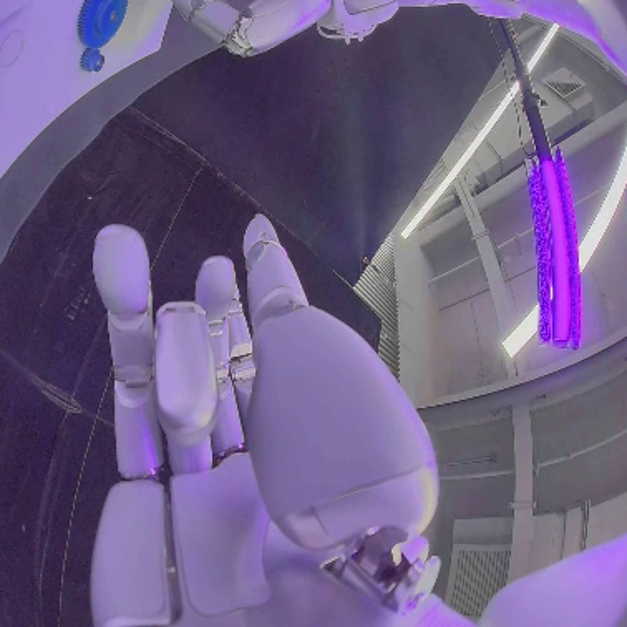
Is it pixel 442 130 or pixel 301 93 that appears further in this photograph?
pixel 442 130

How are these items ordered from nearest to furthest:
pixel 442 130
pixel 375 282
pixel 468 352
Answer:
pixel 442 130
pixel 375 282
pixel 468 352

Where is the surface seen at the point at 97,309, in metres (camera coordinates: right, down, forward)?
(-0.628, -0.010, 0.456)

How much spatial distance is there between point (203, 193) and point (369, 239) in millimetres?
807

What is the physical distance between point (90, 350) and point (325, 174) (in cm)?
99.9

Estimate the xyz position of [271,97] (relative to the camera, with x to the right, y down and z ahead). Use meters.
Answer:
(-0.133, -0.625, 0.650)

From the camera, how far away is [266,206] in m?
0.921

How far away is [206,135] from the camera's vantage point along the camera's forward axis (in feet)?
2.229

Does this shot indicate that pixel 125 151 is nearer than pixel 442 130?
Yes

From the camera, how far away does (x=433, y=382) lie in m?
2.181

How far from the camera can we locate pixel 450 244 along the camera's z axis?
272.4 cm

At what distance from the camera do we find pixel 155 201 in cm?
60.7

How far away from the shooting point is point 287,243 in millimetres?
982

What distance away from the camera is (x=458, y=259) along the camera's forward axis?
2579 mm

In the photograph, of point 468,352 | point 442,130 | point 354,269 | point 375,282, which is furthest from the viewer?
point 468,352

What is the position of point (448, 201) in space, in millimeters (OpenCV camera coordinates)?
(1929, -1240, 2715)

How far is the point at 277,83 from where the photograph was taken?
0.620 metres

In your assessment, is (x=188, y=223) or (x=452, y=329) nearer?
(x=188, y=223)

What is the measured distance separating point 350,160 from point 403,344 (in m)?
1.374

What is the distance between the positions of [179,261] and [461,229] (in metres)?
3.239

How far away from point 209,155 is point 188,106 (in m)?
0.178

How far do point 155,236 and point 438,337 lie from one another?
112.84 inches

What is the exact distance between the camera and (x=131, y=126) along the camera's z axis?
550 mm
